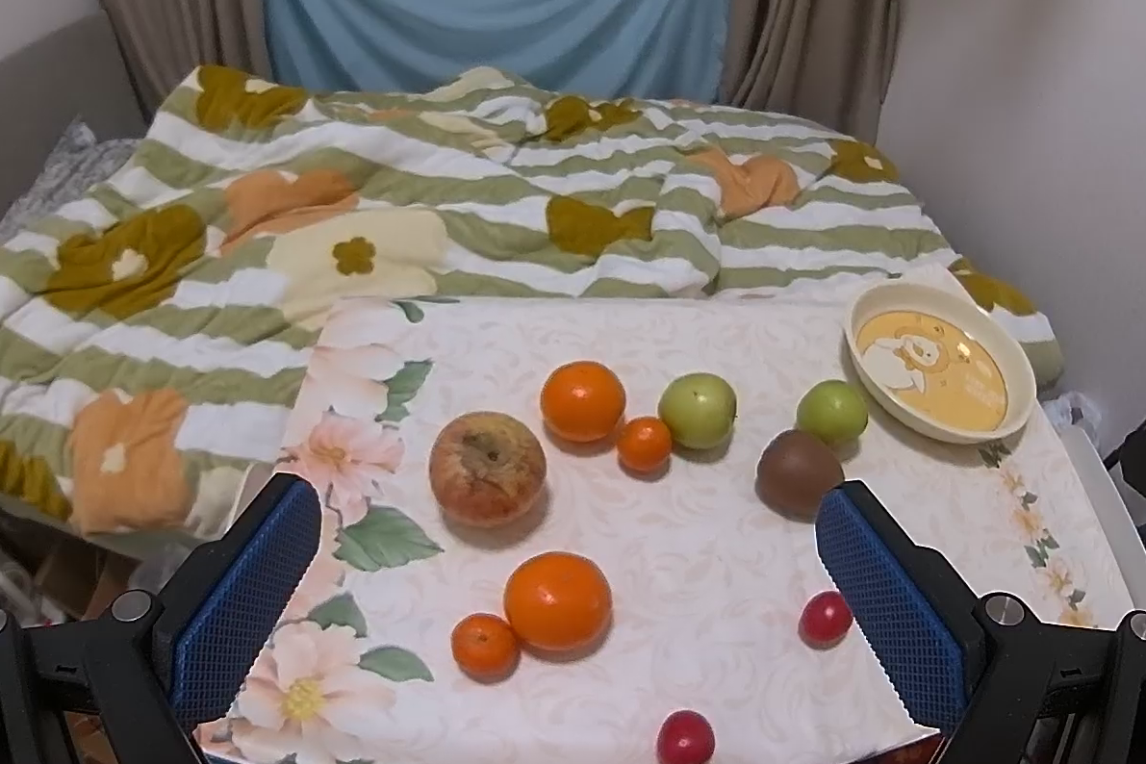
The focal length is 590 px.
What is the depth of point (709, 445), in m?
0.393
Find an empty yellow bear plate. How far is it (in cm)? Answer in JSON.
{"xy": [942, 373], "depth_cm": 46.3}
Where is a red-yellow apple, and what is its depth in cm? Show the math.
Location: (487, 467)
Endpoints: (428, 473), (547, 473)
Apparent span = 547 - 428 = 119 px
Physical span: about 6.9 cm
Distance from the camera = focal length * physical span / apparent span = 590 * 6.9 / 119 = 34.2 cm
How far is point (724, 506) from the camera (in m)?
0.373
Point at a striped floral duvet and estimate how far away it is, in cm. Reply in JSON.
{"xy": [422, 224], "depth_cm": 88.4}
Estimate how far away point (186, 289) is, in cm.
82.0
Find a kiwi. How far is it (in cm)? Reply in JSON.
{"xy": [800, 471], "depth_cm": 35.4}
